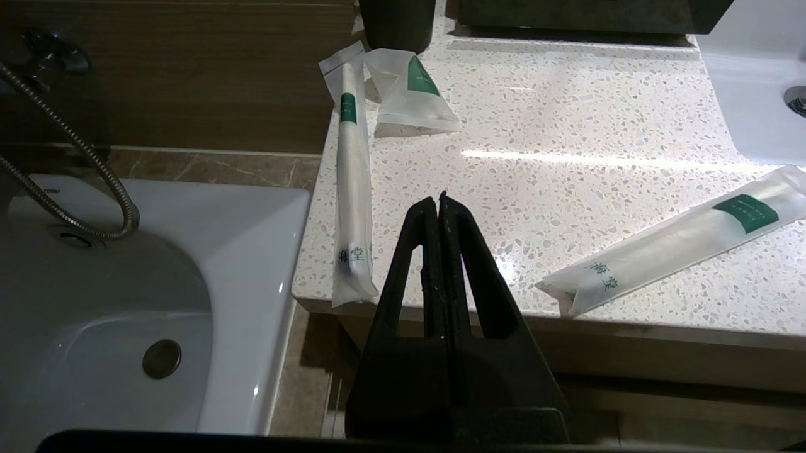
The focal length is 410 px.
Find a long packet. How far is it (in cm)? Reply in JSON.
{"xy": [737, 218], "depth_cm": 26.2}
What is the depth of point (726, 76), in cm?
52.5
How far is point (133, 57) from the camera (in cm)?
49.5
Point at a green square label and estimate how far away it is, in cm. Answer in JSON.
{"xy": [348, 99], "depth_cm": 30.7}
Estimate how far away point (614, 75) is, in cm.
34.7
